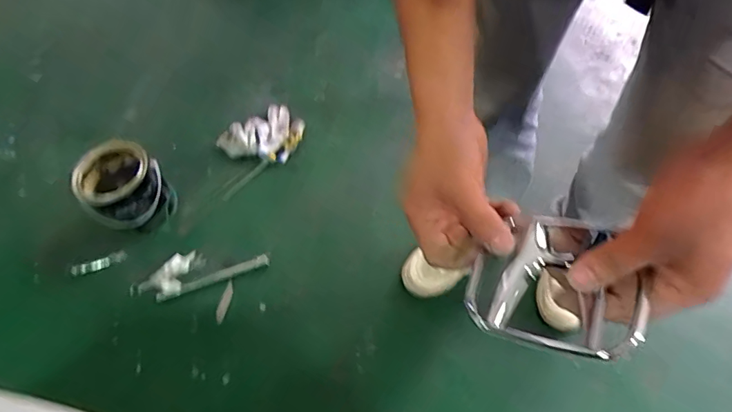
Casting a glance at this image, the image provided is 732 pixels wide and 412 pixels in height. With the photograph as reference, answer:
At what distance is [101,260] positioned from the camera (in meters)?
1.038

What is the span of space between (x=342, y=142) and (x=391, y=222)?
22.9 cm

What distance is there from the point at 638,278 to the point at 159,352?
90.0 cm

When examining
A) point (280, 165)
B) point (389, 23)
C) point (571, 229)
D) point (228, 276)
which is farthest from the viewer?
point (389, 23)

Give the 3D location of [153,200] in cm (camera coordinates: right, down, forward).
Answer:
(-47.8, -1.2, 103.9)

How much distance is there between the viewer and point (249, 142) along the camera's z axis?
46.34 inches

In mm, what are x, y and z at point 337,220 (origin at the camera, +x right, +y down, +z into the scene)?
(-67, 34, 1071)

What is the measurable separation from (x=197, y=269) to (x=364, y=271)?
1.208 ft

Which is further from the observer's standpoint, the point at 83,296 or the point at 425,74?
the point at 83,296

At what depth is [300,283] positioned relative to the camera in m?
1.019

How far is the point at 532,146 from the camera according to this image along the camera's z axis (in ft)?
2.482

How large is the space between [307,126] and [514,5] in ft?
2.518

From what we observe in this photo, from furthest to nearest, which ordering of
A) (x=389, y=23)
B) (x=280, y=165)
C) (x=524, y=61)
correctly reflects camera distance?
(x=389, y=23), (x=280, y=165), (x=524, y=61)

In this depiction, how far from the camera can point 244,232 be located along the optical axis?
3.411 feet

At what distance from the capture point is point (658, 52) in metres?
0.533

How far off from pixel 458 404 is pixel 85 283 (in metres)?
0.830

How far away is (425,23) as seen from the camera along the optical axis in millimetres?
374

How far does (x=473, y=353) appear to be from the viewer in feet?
2.892

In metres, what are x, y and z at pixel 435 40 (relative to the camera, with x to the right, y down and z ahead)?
(0.056, -0.133, 0.371)

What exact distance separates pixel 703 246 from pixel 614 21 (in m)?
1.266

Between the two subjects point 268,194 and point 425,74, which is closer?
point 425,74

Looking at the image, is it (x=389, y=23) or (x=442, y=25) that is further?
(x=389, y=23)

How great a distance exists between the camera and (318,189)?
1.062m
